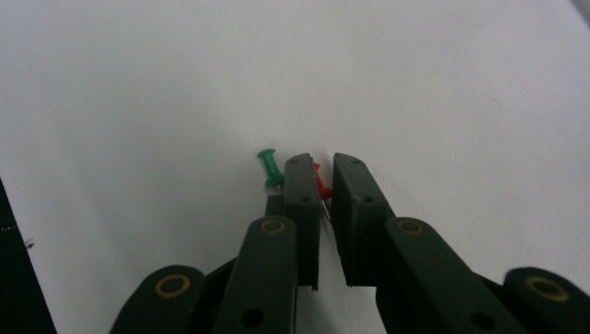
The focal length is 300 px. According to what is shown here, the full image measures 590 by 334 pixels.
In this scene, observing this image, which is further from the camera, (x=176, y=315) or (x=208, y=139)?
(x=208, y=139)

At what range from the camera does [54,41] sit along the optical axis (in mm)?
120

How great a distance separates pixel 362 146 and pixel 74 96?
114 millimetres

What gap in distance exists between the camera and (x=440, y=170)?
113mm

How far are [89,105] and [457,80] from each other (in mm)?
144

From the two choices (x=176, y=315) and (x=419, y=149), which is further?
(x=419, y=149)

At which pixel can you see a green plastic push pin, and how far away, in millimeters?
[270, 167], 111 millimeters

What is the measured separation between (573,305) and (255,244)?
0.190 feet

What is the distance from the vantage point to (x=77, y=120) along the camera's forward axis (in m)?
0.117

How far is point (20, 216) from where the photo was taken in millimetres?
112

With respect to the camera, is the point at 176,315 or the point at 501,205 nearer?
the point at 176,315

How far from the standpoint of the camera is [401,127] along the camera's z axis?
0.115 metres

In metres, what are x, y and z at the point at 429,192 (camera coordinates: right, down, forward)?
(0.050, 0.010, 0.112)

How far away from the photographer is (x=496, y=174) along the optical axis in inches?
4.43

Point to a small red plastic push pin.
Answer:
(320, 184)

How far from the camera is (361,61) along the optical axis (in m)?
0.119

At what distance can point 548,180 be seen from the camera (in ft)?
0.368

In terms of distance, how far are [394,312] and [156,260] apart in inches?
3.33

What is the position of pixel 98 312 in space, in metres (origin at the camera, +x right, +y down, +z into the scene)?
(-0.071, 0.053, 0.108)
